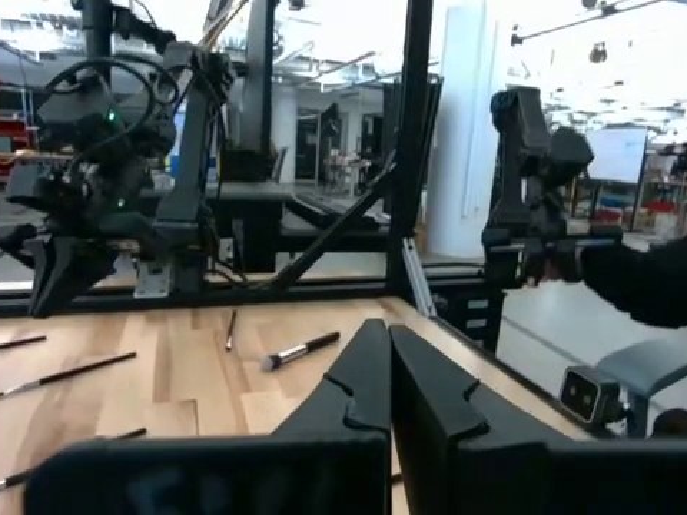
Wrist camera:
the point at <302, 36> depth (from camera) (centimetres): 377.9
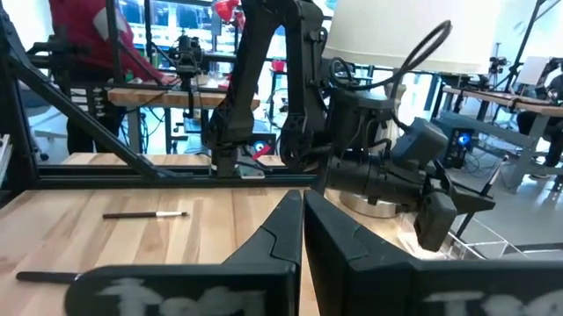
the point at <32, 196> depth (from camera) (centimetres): 50.4
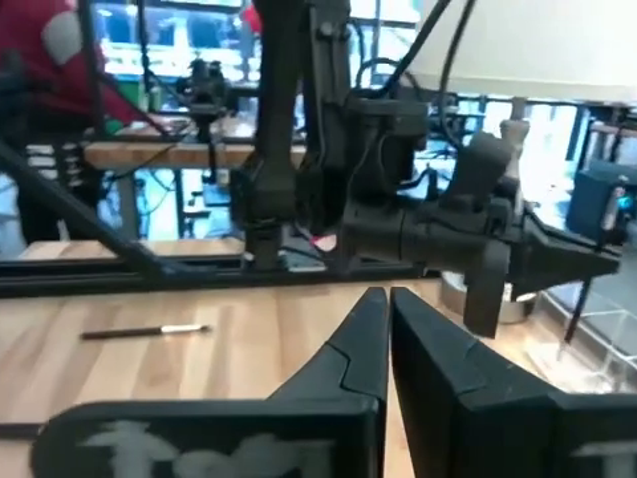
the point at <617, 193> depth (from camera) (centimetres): 287.0
